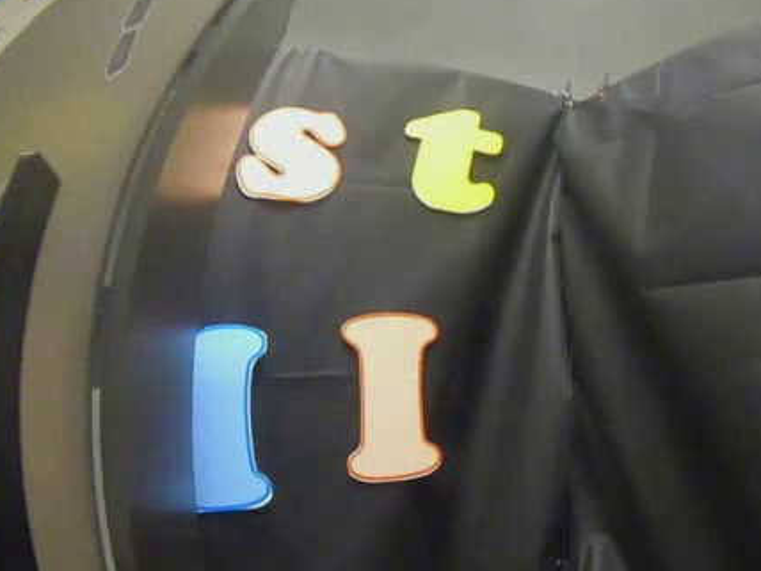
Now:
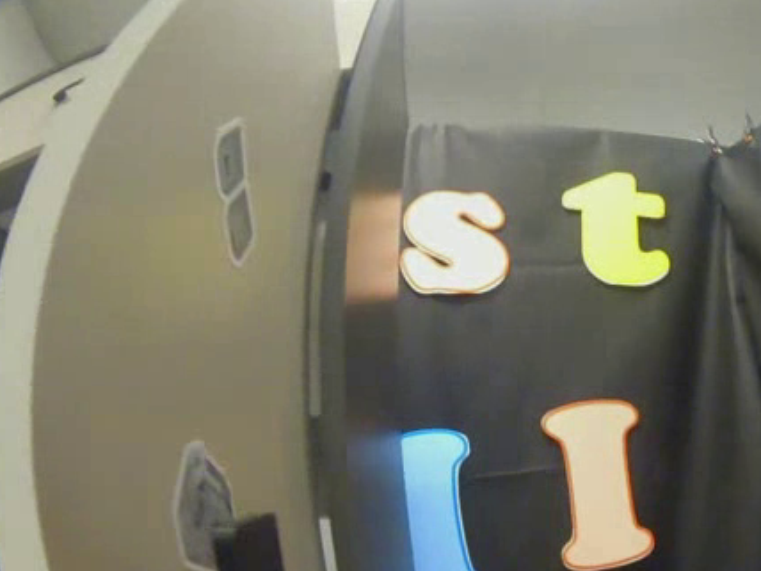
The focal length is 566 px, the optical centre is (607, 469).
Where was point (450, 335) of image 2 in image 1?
[267, 238]
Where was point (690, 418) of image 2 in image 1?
[491, 341]
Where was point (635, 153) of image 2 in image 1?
[487, 96]
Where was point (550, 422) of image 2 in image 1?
[349, 330]
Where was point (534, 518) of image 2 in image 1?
[323, 423]
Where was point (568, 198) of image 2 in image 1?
[411, 127]
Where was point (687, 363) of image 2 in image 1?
[495, 289]
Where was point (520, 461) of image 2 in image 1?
[315, 364]
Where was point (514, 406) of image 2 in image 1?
[318, 311]
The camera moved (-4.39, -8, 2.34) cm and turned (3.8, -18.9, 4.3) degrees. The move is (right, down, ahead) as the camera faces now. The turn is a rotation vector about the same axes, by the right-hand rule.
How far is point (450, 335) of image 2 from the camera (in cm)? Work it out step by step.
Match in image 1: (267, 238)
Lens distortion: too large to triangulate
Estimated depth ≈ 81.2 cm
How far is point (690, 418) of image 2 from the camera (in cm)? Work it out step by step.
Match in image 1: (491, 341)
Lens distortion: too large to triangulate
Estimated depth ≈ 97.8 cm
